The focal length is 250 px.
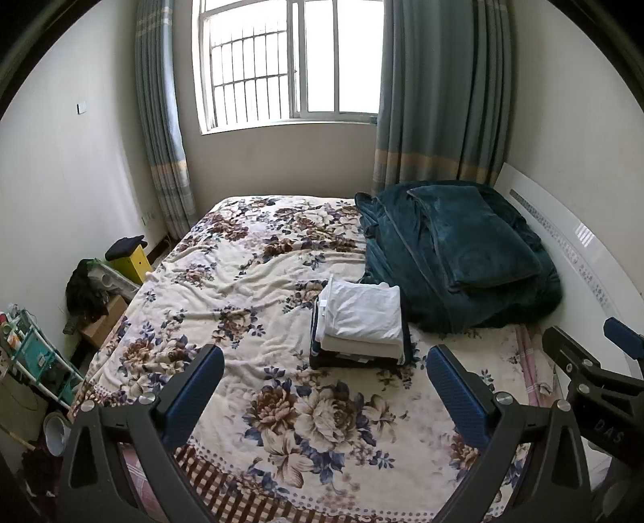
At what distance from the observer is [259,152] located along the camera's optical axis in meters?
1.487

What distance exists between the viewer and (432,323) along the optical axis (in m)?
0.646

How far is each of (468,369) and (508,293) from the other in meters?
0.266

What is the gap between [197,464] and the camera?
0.369 meters

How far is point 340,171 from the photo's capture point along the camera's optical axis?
1.484 m

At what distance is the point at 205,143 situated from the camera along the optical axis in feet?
4.861

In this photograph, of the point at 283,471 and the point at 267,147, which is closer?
the point at 283,471

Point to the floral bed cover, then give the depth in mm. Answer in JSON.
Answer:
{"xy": [242, 290], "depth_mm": 799}

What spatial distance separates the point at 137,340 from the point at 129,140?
67.02 inches

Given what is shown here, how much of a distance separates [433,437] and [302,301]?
1.776ft

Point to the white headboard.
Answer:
[584, 250]

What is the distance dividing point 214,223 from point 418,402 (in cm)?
120.8

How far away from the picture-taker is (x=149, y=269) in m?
1.364

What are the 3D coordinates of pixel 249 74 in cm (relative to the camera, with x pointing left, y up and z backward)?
(55.5, 147.7, -135.8)

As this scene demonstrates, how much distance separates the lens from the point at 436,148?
47.07 inches

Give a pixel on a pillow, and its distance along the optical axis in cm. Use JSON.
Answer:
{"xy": [459, 250], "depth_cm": 67.6}

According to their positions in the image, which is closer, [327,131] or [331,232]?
[331,232]

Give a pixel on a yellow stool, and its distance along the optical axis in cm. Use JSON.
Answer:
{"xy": [129, 258], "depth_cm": 119.5}

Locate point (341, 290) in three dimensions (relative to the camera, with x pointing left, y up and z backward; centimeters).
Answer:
(-4.4, -4.9, -65.0)

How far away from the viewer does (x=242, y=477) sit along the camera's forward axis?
363mm

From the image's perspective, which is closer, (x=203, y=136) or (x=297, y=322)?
(x=297, y=322)
